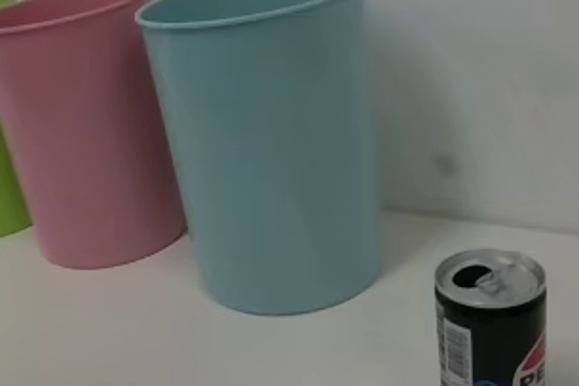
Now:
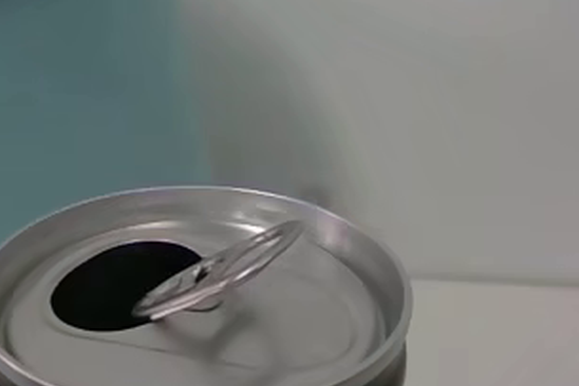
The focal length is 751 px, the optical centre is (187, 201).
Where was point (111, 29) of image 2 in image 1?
[326, 40]
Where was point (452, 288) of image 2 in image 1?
[539, 235]
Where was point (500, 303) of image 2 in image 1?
[570, 246]
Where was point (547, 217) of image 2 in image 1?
out of view
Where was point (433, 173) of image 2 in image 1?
[531, 152]
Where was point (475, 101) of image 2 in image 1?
[563, 104]
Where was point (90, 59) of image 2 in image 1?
[313, 55]
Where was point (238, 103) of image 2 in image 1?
[400, 93]
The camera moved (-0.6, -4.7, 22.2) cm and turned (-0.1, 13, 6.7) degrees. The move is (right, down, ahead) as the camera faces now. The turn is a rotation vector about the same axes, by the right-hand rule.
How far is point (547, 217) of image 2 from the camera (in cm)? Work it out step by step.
In image 1: out of view, so can't triangulate
Depth by eye ≈ 38.5 cm
